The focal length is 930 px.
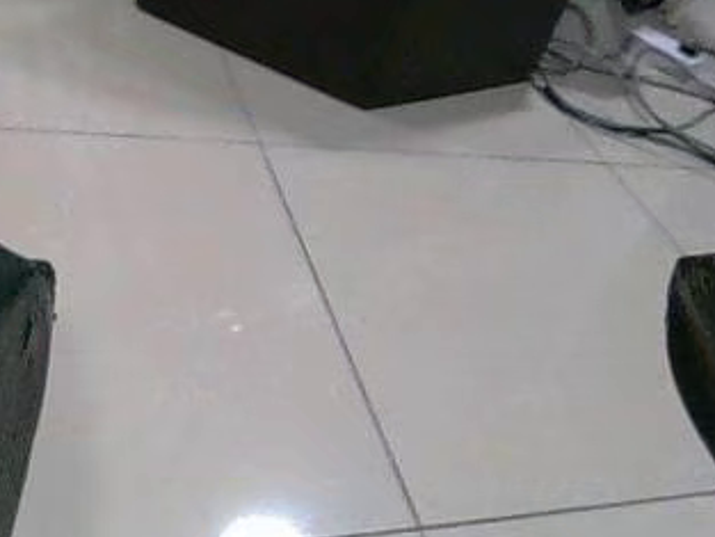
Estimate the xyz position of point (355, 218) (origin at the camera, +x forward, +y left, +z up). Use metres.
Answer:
(1.053, 0.004, 0.057)

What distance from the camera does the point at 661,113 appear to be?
1492mm

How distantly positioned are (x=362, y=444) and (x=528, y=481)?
0.511ft

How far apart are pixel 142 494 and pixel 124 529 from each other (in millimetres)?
33

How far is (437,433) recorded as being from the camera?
868mm

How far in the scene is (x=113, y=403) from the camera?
78.4cm

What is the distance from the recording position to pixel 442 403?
0.894 metres

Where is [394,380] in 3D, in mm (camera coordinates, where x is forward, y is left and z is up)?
(897, -33, -107)

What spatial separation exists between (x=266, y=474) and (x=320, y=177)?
416 mm

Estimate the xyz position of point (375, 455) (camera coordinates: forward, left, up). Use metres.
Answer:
(0.829, -0.015, -0.165)

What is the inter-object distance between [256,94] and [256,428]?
20.57 inches

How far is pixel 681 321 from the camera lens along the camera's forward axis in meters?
0.104

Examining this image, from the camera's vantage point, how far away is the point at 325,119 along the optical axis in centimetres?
118.6

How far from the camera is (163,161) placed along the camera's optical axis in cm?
102.6

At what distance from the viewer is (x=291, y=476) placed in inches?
30.99

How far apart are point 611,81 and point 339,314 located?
31.80 inches

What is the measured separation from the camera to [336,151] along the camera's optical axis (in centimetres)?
114.1

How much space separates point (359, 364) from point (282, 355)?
7.7cm
